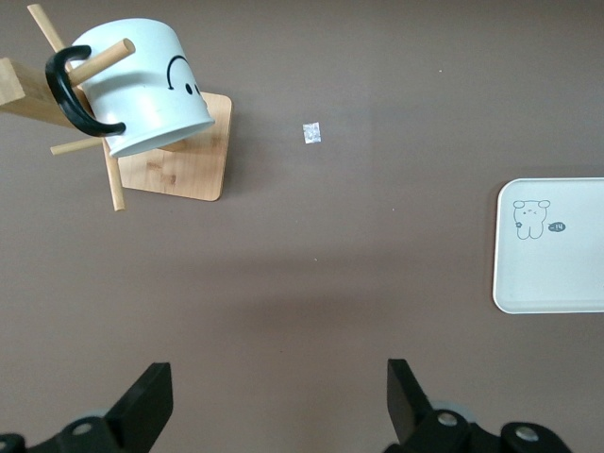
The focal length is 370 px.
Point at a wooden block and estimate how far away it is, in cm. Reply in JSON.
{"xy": [190, 172], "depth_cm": 55.9}
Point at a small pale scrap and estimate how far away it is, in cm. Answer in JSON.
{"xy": [311, 129], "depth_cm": 56.3}
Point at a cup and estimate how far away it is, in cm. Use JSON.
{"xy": [147, 104], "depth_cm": 28.1}
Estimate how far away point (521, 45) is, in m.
0.549
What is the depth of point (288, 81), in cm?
55.4
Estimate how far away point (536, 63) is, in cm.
55.3
